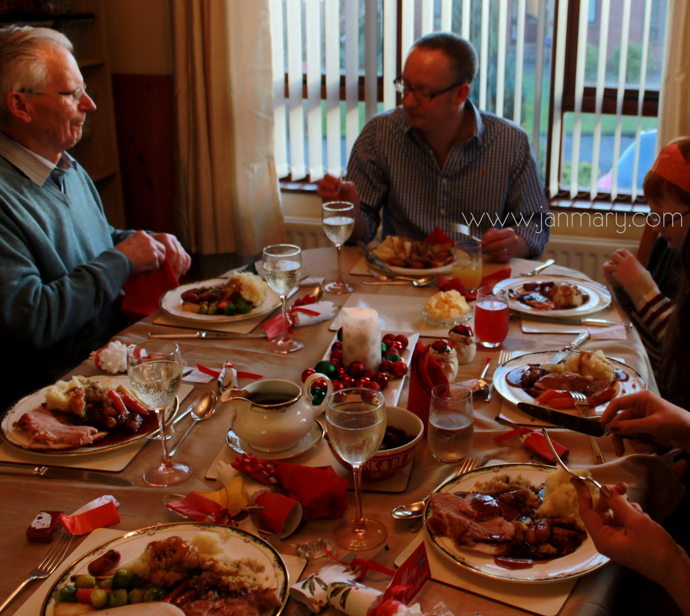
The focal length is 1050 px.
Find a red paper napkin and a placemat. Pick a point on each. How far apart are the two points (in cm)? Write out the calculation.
Red paper napkin: at (423, 382), depth ≈ 160.5 cm
Placemat: at (326, 460), depth ≈ 152.3 cm
Offset in the image plane ≈ 18.1 cm
Depth offset = 160.5 - 152.3 = 8.2 cm
Straight-line distance = √(offset in the image plane² + depth offset²) = √(18.1² + 8.2²) = 19.9 cm
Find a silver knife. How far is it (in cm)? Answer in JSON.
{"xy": [205, 335], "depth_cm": 198.8}
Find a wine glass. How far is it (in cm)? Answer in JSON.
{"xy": [356, 449], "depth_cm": 134.1}
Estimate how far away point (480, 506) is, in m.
1.363
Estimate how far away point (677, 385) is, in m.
1.855
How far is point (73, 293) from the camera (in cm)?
206.3
